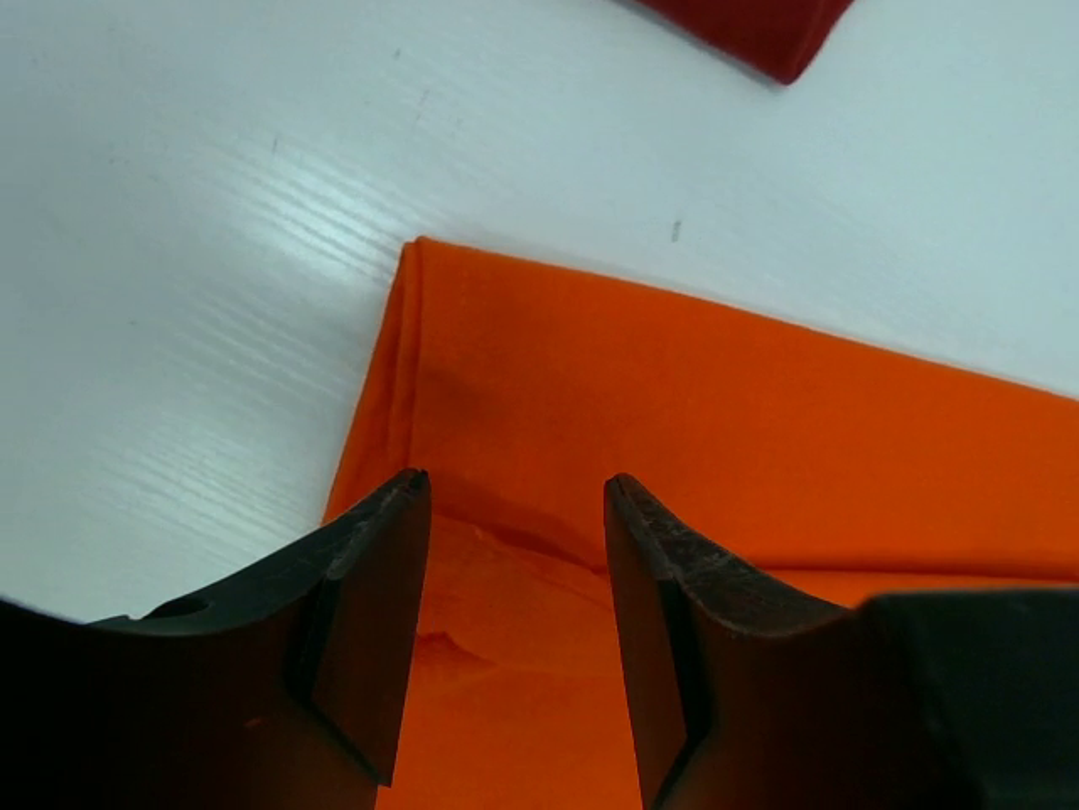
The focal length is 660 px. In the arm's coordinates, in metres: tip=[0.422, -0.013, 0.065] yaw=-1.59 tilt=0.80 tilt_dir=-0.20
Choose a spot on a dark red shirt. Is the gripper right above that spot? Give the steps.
Dark red shirt: pixel (752, 24)
Spot straight below the gripper: (496, 452)
Error right in the image ~ 0.073 m
Error up in the image ~ 0.119 m
Image right, in the arm's axes = (cos(yaw), sin(yaw)) = (cos(-1.59), sin(-1.59)) = (-0.019, -1.000)
Image up, in the arm's axes = (-sin(yaw), cos(yaw)) = (1.000, -0.019)
Move = error right * image right + error up * image up = 0.073 * (-0.019, -1.000) + 0.119 * (1.000, -0.019) = (0.118, -0.075) m
New position = tip + move = (0.422, -0.013) + (0.118, -0.075) = (0.540, -0.088) m
Distance to move = sqrt(0.118**2 + (-0.075)**2) = 0.140 m
Lined up (within 0.02 m)? 0.140 >= 0.02, so no
